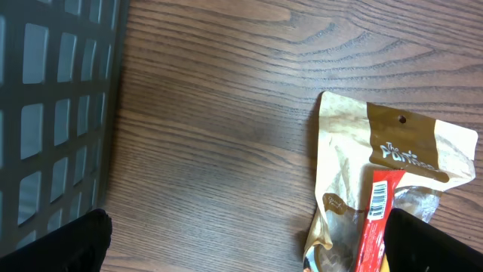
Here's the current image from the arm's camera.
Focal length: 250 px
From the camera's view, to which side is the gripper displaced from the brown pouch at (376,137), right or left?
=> left
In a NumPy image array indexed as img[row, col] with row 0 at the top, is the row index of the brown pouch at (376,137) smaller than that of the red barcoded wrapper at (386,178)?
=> yes
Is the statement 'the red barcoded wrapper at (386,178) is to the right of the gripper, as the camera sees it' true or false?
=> true
